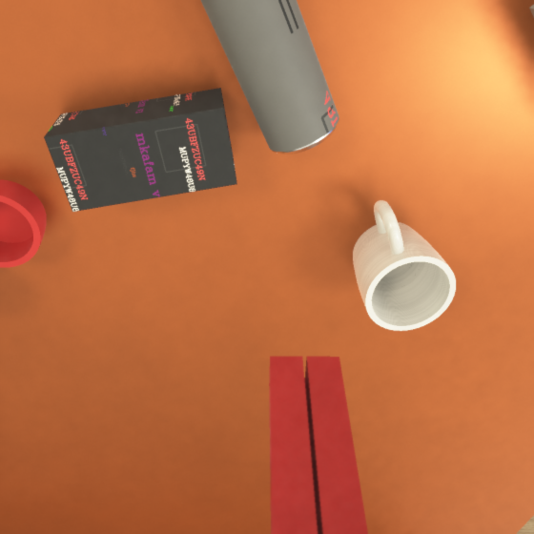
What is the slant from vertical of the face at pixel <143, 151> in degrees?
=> approximately 90°
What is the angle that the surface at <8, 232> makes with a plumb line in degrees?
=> approximately 90°
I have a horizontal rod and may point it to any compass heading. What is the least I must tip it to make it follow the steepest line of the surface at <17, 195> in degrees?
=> approximately 88°
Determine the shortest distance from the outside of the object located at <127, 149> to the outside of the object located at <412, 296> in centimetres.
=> approximately 11.1 cm
